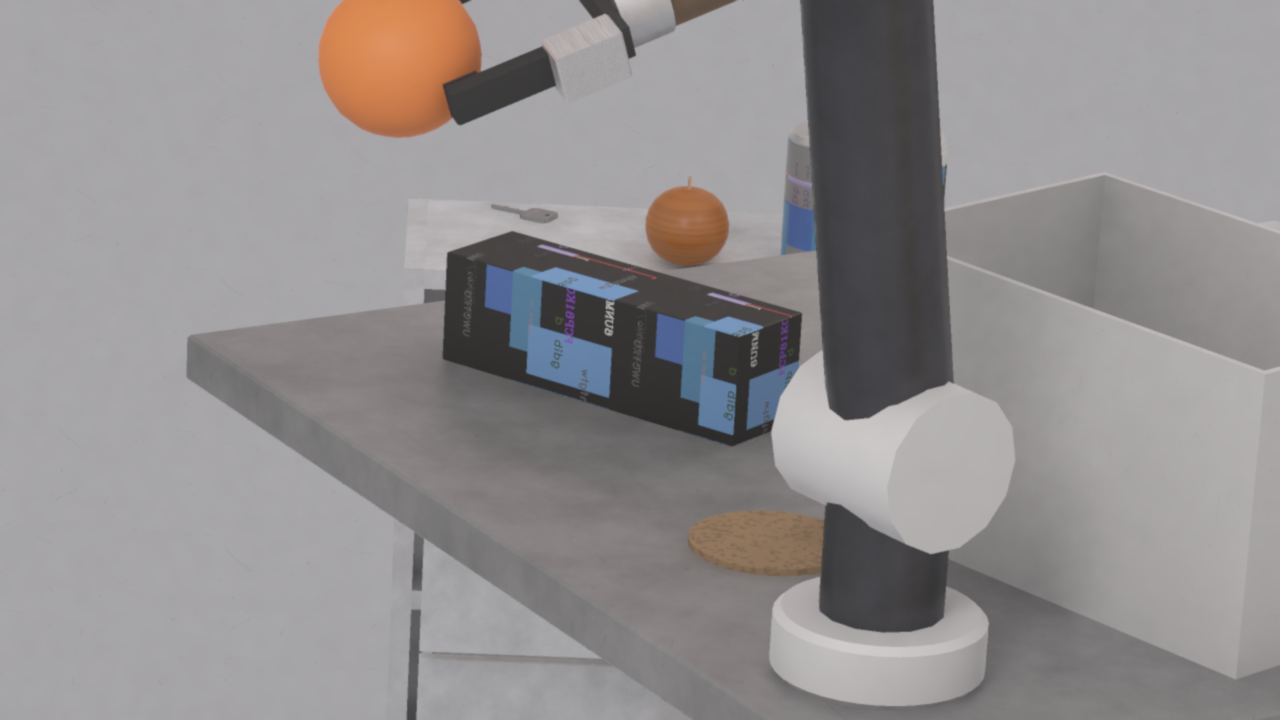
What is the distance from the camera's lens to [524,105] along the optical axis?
22.625 ft

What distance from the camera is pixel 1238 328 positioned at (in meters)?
2.934

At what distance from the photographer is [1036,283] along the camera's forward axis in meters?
2.976

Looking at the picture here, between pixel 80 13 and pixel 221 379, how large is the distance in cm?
415.8

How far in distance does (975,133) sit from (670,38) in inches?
22.64

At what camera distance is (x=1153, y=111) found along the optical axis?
7.033m

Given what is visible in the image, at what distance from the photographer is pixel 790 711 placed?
2639 millimetres

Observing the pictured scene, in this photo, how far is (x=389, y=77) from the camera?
2355 mm

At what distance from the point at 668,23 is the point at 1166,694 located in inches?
20.34

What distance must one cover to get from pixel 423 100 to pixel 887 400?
0.363m

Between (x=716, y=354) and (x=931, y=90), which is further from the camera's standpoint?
(x=716, y=354)

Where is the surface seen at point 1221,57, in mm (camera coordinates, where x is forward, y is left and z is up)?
(7322, -827, 430)

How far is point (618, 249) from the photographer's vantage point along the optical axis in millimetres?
4040

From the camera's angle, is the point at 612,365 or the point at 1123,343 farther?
the point at 612,365

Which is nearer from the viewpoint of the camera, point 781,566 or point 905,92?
point 905,92

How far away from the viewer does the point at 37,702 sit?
4862 millimetres

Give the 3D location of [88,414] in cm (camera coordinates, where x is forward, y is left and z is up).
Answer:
(563.7, 60.3, -6.0)

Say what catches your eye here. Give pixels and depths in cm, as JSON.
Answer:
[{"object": "box", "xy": [620, 336], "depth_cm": 305.0}]
